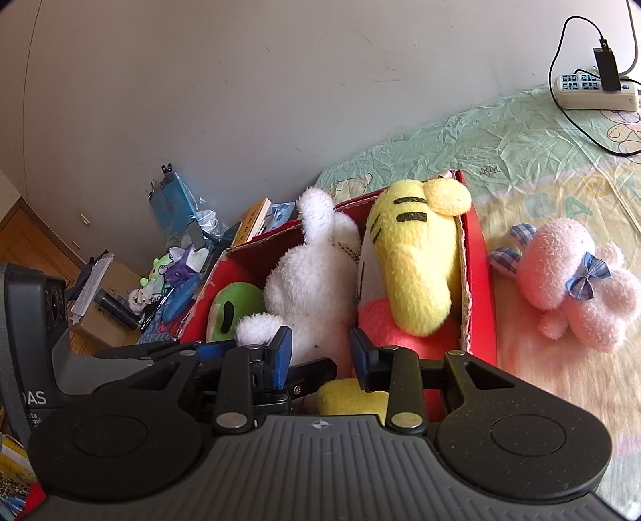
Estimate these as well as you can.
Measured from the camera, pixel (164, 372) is 7.6 cm away.
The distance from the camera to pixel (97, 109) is 71.8 cm.
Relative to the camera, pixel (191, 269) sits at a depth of 82.5 cm.
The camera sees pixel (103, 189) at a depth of 105.3 cm.
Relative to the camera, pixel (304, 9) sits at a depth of 43.4 cm.
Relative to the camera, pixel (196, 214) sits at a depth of 87.4 cm.
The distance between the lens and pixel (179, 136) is 76.0 cm.
